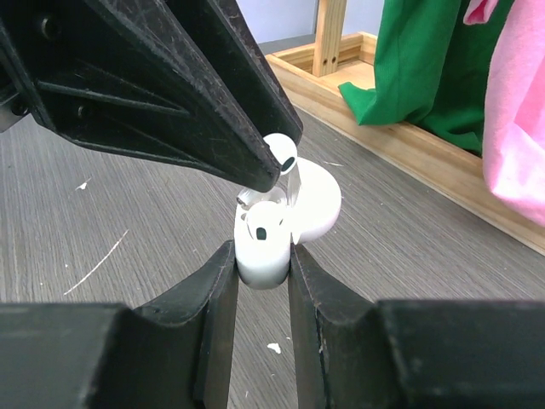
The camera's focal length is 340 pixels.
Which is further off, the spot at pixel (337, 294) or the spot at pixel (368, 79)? the spot at pixel (368, 79)
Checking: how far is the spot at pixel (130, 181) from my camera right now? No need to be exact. approx. 38 cm
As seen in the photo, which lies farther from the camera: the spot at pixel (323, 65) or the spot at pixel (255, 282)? the spot at pixel (323, 65)
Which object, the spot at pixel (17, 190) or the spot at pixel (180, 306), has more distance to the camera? the spot at pixel (17, 190)
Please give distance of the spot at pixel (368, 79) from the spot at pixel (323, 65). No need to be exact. approx. 8 cm
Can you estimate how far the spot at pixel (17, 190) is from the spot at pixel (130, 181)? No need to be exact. approx. 12 cm
